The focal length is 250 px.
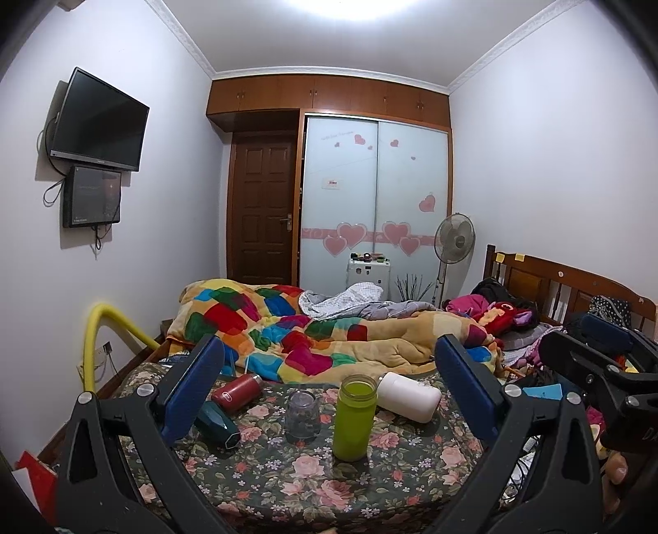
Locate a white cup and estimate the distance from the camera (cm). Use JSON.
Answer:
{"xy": [408, 396], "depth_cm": 44.6}

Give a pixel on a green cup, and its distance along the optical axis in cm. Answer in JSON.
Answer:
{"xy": [353, 417], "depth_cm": 32.6}

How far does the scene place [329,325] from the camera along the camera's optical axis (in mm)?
1059

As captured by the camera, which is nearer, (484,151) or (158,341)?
(158,341)

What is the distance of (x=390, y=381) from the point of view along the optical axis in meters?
0.482

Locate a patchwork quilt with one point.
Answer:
(307, 333)

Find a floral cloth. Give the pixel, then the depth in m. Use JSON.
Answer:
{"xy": [288, 471], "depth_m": 0.326}

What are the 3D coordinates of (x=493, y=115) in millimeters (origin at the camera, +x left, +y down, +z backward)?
(-1316, -1202, -1442)

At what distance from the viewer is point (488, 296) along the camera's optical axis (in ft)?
4.432

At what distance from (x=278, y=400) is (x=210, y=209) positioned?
259.1 cm

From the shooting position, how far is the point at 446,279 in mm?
2426

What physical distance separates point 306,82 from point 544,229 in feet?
7.960

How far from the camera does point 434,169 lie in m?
2.293

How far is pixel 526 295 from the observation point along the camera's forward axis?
120.2cm

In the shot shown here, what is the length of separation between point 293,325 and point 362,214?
1.570 metres

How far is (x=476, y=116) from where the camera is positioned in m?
1.694

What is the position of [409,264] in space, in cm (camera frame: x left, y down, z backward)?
(-79.3, -0.2, -243.4)

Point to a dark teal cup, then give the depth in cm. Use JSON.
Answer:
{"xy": [216, 424], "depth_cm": 35.7}

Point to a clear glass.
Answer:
(302, 415)

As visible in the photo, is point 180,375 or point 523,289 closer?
point 180,375

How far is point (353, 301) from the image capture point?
1.234 metres

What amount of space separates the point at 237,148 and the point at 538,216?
3.132 metres

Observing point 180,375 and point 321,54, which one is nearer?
point 180,375
